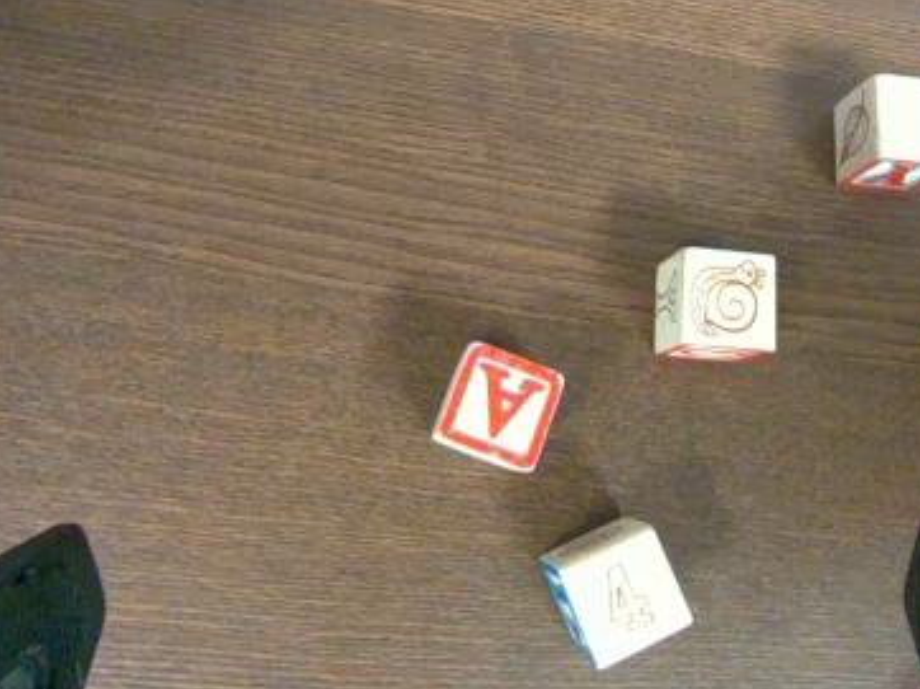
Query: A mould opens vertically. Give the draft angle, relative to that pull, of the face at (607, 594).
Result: ~88°
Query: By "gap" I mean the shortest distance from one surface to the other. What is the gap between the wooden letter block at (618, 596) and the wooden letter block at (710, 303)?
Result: ~5.2 centimetres
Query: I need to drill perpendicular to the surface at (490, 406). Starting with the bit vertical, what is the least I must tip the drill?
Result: ~3°
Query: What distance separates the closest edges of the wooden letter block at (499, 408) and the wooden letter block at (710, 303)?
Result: ~3.7 centimetres
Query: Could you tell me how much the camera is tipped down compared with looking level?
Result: ~80°
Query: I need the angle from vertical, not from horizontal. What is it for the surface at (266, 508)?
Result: ~90°
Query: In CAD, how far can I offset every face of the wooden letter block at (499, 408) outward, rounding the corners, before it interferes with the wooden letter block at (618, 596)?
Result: ~2.4 centimetres
